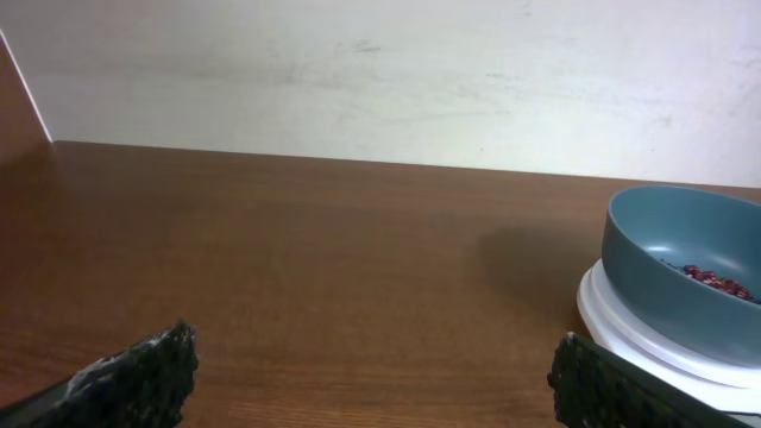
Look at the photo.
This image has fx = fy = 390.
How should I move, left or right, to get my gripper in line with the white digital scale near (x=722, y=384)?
Right.

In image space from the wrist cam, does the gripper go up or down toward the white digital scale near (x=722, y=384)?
Down.

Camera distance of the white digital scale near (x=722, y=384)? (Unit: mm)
262 mm.

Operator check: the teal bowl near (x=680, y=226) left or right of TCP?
Right.

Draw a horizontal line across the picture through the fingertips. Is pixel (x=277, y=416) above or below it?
Below.

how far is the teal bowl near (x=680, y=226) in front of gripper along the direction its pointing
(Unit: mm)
243 mm.

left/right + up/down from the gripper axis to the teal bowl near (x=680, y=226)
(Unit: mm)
Right 277 mm, down 93 mm.

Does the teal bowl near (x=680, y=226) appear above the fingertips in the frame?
Yes.

